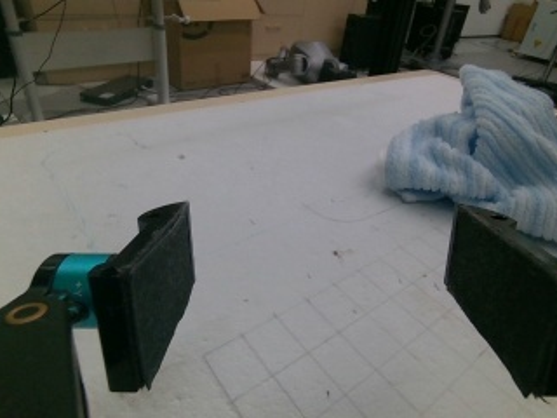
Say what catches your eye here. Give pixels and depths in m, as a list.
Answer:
- towel (505,157): 0.261 m

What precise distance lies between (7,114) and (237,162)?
1877mm

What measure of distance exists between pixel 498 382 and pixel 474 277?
0.355 feet

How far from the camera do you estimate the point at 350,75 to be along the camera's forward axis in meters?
2.392

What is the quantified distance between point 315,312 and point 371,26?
287.6 cm

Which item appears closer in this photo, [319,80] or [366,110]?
[366,110]

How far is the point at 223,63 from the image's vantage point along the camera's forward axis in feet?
7.951

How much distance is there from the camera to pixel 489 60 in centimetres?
360.3

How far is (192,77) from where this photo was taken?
2.352 metres

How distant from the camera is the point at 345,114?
43.1cm

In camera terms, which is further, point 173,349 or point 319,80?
point 319,80

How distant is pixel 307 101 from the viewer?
17.80 inches

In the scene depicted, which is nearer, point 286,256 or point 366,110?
point 286,256

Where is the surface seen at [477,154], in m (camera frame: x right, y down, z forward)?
(0.143, -0.039, 0.268)

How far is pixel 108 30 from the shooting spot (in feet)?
5.498

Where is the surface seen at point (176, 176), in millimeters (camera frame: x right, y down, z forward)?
(-76, -24, 283)

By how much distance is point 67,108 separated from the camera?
197.1 centimetres

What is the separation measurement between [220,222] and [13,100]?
202.0 centimetres
